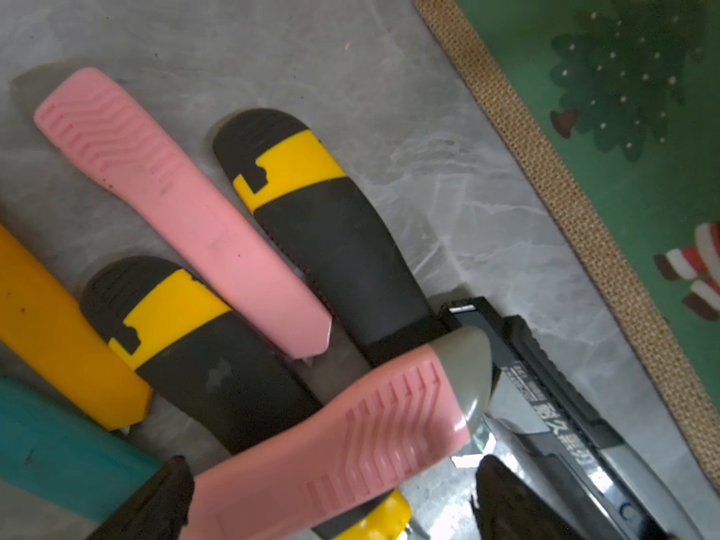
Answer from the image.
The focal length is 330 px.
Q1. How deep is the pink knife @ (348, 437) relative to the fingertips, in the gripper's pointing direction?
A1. Estimated 1.5 centimetres.

